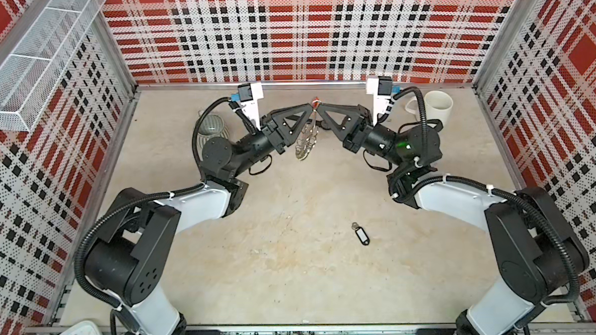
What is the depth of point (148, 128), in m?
1.137
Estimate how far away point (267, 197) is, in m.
0.977
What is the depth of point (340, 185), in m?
1.015
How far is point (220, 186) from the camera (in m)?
0.678
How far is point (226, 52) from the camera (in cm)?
121.5
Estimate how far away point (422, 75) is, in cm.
127.0
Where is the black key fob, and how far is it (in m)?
(359, 231), 0.909 m
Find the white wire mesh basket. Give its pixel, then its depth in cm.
(73, 10), 82.2 cm
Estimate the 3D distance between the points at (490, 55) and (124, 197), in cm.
113.8
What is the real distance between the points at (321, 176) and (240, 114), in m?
0.404
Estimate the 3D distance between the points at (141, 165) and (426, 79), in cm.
96.7
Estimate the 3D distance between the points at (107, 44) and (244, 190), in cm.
70.6
